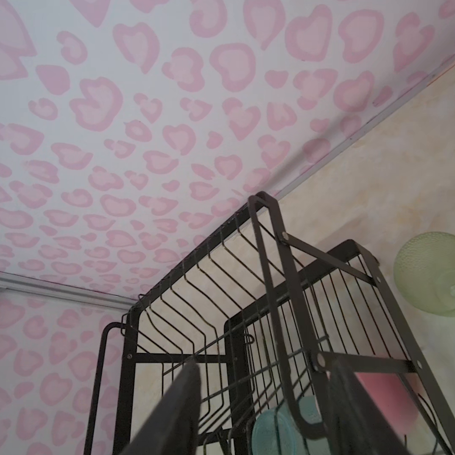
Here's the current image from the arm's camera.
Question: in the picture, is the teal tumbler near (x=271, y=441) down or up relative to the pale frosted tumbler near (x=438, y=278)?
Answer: down

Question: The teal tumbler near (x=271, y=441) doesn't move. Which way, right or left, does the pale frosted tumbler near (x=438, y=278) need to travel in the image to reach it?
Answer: left

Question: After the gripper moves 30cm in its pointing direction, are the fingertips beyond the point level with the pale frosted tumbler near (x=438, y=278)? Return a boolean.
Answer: True

